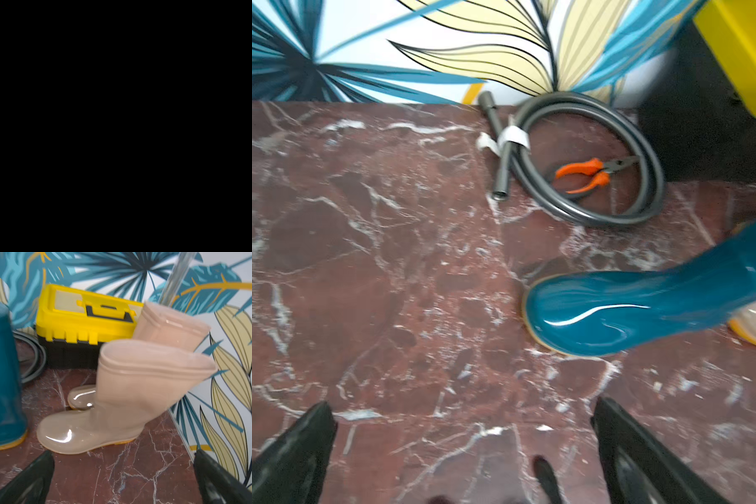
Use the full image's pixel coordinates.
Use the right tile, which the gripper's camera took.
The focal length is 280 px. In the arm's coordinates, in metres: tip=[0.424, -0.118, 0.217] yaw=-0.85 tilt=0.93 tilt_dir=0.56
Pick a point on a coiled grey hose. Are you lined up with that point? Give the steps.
Coiled grey hose: at (585, 175)
Where the gripper would land if lowered vertically: (422, 399)
Offset right in the image ≈ 0.218 m
Offset up in the image ≈ 0.271 m
Image right, in the arm's axes = (cos(yaw), sin(yaw)) = (cos(-0.85), sin(-0.85)) = (0.660, -0.751)
Image up, in the arm's axes = (-sin(yaw), cos(yaw)) = (0.751, 0.660)
Move = offset right × image right + offset up × image up = 0.218 × (0.660, -0.751) + 0.271 × (0.751, 0.660) = (0.347, 0.015) m
Goal = tip + move = (0.424, -0.118) + (0.347, 0.015) = (0.771, -0.103) m
Length of the move = √(0.347² + 0.015²) = 0.347 m
Lined up (within 0.02 m)? 0.347 ≥ 0.02, so no
